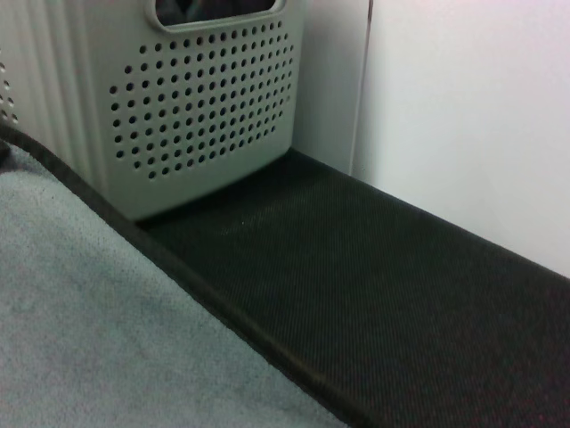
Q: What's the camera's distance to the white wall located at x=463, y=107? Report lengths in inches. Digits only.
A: 17.1
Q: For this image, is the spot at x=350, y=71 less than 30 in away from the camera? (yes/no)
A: Yes
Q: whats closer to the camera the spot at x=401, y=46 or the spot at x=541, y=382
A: spot at x=541, y=382
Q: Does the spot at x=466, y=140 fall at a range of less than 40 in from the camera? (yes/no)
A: Yes
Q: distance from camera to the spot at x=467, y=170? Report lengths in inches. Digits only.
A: 17.7
